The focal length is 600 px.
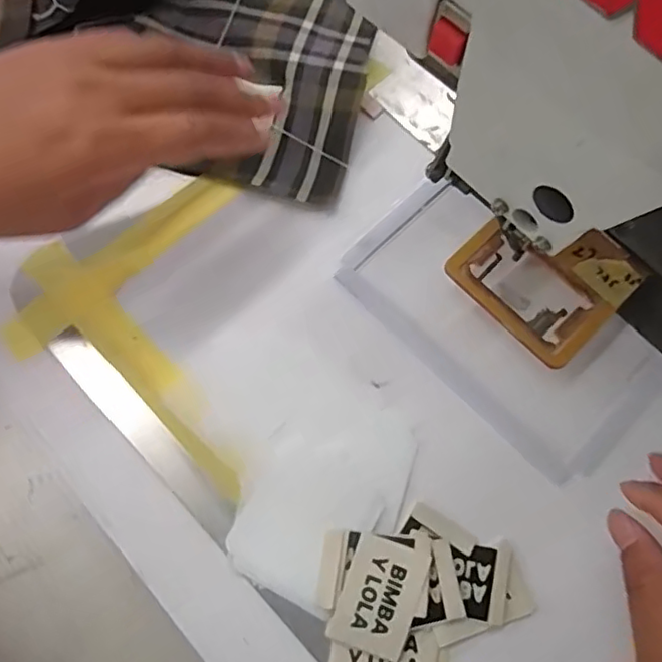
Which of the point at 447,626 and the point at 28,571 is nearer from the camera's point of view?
the point at 447,626

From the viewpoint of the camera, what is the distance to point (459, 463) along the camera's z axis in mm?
304

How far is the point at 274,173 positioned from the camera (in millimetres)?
351

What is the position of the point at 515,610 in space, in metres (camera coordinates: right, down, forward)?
(0.088, 0.132, 0.280)

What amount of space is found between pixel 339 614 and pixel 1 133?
0.24 m

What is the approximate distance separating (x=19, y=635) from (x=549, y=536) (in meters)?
0.27

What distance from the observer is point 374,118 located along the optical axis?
370mm

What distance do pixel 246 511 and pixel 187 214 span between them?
0.556 ft

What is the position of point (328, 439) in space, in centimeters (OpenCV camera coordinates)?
(-0.1, 5.6, 30.5)

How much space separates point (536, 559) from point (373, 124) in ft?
0.86

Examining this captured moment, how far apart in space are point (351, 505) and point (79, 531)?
14.1 cm

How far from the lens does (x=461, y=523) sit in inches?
11.53

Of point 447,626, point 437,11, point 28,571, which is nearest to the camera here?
point 437,11

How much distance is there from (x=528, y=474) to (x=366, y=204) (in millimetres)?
175

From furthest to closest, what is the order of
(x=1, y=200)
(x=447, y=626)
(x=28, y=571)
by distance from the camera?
(x=28, y=571) → (x=447, y=626) → (x=1, y=200)

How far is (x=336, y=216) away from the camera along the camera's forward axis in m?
0.35

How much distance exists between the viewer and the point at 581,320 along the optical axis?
30.7cm

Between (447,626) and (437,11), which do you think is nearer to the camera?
(437,11)

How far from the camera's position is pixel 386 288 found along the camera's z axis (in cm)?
33.4

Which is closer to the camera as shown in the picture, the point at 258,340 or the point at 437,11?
the point at 437,11

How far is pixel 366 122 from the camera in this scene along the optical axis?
369 millimetres

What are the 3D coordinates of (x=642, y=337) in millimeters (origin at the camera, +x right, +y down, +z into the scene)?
(174, 3, 330)

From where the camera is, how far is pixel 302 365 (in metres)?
0.32
